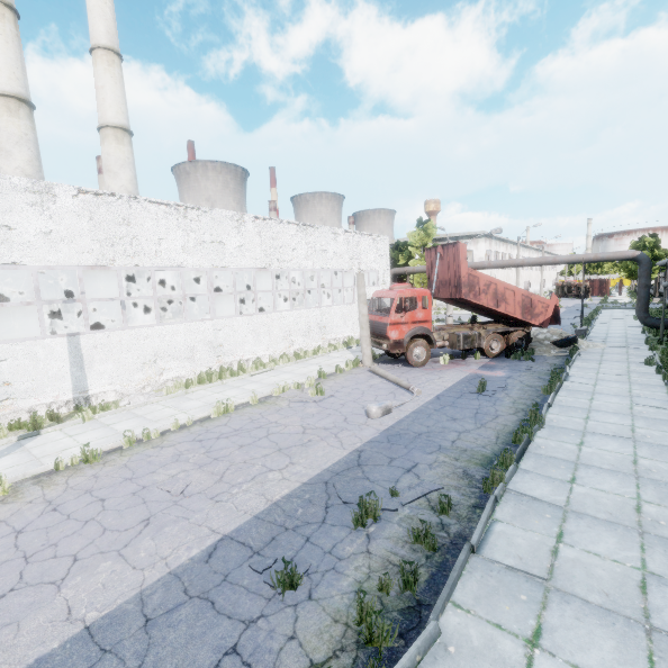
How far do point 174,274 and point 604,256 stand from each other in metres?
34.2

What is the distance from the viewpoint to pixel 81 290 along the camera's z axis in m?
13.1

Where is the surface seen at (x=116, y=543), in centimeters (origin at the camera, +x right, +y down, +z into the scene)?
(-360, 346, 596)

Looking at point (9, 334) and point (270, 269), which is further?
point (9, 334)

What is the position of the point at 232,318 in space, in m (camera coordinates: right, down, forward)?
(-5.16, -0.79, 18.25)

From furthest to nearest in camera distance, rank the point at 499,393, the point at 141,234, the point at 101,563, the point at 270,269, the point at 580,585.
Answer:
the point at 270,269
the point at 141,234
the point at 499,393
the point at 101,563
the point at 580,585

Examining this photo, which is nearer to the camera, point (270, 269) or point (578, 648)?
point (578, 648)

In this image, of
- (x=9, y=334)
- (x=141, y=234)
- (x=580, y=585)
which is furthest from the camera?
(x=9, y=334)

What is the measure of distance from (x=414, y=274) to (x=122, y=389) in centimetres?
2589

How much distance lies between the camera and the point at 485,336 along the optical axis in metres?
18.1

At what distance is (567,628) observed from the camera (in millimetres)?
4187

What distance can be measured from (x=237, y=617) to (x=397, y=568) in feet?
7.31

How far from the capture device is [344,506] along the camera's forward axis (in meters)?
6.68

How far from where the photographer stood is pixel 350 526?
6113mm

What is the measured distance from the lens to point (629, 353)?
18.3m

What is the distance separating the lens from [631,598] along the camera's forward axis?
453cm

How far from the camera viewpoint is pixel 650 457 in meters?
7.97

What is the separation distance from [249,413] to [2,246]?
937 cm

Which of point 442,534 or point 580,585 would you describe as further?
point 442,534

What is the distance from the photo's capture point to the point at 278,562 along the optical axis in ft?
17.5

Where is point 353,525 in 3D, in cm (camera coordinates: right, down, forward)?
(34, 326, 614)

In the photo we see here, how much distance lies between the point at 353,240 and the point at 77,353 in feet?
60.8

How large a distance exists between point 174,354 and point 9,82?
26.1 meters
